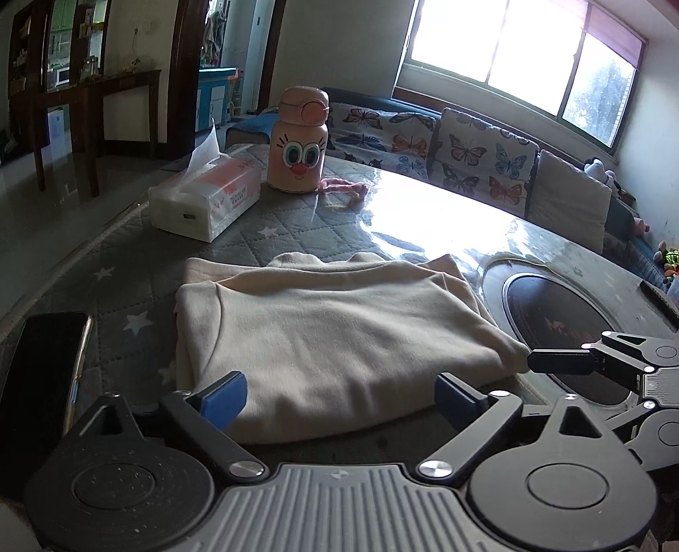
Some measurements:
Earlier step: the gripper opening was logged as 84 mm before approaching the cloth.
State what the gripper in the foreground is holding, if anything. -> Nothing; its jaws are open
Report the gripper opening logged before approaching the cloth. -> The gripper opening was logged as 84 mm.
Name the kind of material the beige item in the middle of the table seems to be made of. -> Soft fabric
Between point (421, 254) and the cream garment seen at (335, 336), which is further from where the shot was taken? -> Point (421, 254).
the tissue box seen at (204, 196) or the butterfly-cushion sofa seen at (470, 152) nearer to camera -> The tissue box.
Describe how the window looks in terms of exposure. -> Bright and overexposed
